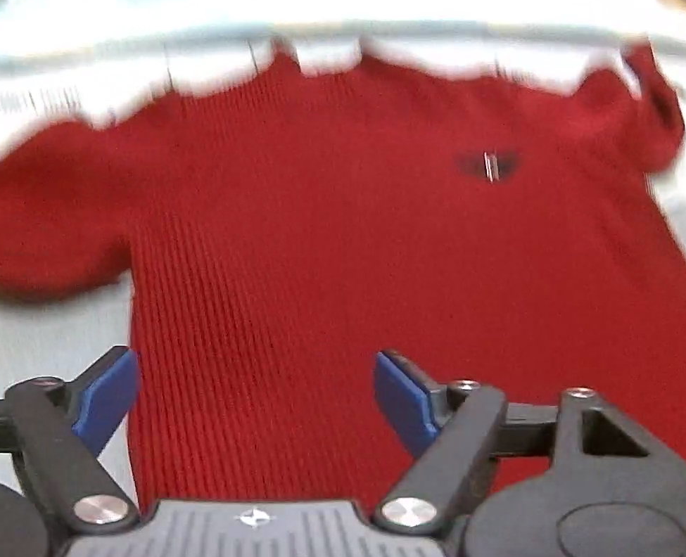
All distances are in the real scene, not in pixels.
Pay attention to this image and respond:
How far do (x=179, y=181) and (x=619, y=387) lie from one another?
371 millimetres

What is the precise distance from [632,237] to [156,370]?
408 mm

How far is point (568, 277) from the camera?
0.400 meters

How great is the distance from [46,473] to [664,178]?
2.158 ft

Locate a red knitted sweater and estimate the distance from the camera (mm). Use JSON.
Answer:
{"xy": [345, 254], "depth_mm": 380}

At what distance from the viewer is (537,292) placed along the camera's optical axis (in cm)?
38.6

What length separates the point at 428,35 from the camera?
0.653 meters

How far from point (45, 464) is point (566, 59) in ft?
2.661

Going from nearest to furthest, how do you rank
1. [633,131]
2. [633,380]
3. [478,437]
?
[478,437], [633,380], [633,131]

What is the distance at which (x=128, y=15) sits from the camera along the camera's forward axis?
57.7 centimetres

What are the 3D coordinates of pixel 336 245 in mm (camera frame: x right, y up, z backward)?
(-5, 24, -384)

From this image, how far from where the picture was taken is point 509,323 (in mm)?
365

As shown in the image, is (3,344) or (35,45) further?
(35,45)

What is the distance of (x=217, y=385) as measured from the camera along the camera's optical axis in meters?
0.302

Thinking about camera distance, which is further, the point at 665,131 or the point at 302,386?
the point at 665,131

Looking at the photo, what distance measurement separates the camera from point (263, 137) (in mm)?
440

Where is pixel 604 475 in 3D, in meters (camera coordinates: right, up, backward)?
(0.041, -0.030, -0.070)

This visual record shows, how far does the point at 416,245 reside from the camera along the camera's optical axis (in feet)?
1.298
